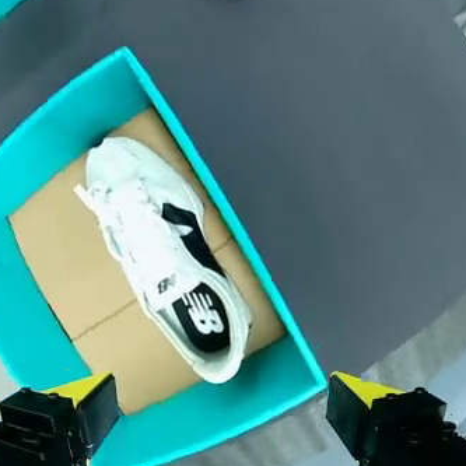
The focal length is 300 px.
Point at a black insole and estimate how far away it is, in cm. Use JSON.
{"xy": [200, 311], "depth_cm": 33.5}
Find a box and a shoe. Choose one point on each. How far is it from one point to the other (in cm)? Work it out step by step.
Box: pixel (84, 287), depth ≈ 37.8 cm
Shoe: pixel (147, 209), depth ≈ 27.4 cm
Difference in the image plane ≈ 14.7 cm
Depth difference = 37.8 - 27.4 = 10.4 cm
Straight-line distance = √(difference in the image plane² + depth difference²) = √(14.7² + 10.4²) = 18.0 cm
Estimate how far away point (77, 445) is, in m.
0.072
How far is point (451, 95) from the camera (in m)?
0.343
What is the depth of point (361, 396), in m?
0.081
